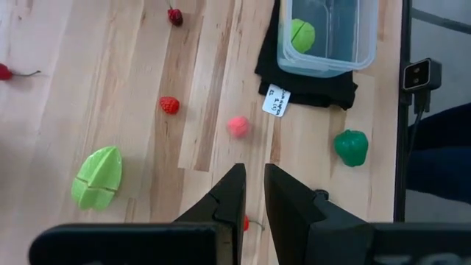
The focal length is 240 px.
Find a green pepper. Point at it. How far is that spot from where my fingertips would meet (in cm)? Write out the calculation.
Where the fingertips would meet: at (259, 176), depth ≈ 11.0 cm
Green pepper: at (352, 148), depth ≈ 34.9 cm
Forward = object depth - fingertip depth = 34.9 - 11.0 = 23.9 cm
Right of the fingertips ≈ 16.0 cm
Down from the fingertips ≈ 0.1 cm
Straight-line distance = √(forward² + right² + down²) = √(23.9² + 16.0² + 0.1²) = 28.8 cm
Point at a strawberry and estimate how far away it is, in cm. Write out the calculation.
Position in the image: (170, 104)
Opposite edges: (160, 105), (179, 105)
Size in the image = 179 - 160 = 19 px
Real size ≈ 2.6 cm
Depth = focal length · real size / size in the image = 240 · 2.6 / 19 = 32.8 cm
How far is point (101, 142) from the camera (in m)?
0.315
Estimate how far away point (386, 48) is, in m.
0.433
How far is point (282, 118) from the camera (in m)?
0.376
